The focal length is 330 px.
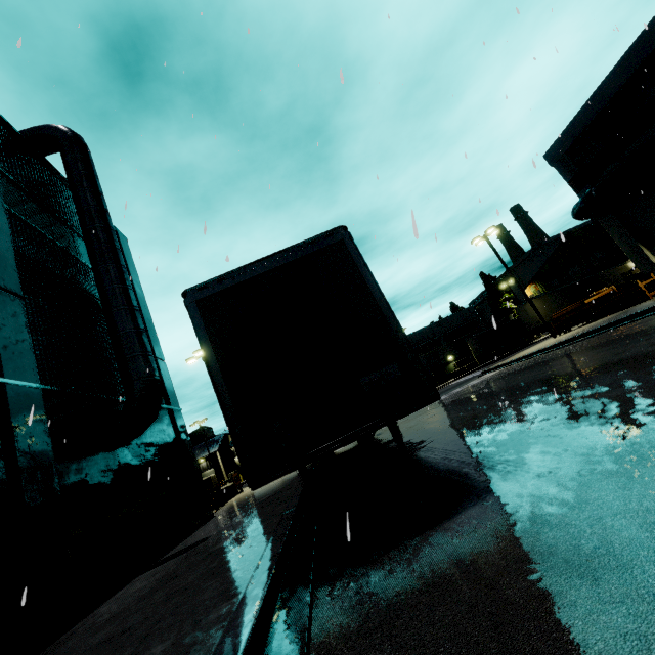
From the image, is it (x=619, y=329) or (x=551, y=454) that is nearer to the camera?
(x=551, y=454)

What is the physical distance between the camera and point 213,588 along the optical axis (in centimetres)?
432

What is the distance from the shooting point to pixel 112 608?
6.04 metres

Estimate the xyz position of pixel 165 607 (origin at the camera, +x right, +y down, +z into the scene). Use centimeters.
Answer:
(-224, 387, 453)

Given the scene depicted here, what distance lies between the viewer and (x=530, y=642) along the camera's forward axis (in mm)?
1771

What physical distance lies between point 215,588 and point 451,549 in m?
3.19

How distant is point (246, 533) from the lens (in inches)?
275

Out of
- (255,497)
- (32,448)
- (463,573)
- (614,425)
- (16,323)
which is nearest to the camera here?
(463,573)

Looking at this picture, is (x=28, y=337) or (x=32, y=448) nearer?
(x=32, y=448)

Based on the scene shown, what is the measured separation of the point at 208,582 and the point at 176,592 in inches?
31.0

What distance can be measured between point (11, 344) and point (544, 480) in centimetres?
1040

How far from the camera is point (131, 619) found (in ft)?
15.5

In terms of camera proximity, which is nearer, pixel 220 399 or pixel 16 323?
pixel 220 399

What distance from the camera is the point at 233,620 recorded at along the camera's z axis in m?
3.02

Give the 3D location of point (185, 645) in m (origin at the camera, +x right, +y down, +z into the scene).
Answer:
(-1.32, 2.97, 3.06)

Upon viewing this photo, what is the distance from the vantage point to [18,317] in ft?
26.3

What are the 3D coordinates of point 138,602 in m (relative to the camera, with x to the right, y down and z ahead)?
(-3.19, 4.64, 5.54)

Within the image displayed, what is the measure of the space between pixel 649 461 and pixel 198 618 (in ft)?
15.7

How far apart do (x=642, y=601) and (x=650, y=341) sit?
30.3ft

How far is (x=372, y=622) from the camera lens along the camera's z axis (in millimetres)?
2564

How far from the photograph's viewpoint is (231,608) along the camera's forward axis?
11.1 feet

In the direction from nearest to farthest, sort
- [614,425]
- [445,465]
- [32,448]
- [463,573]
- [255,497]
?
[463,573] → [614,425] → [445,465] → [32,448] → [255,497]

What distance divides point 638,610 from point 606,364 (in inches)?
321
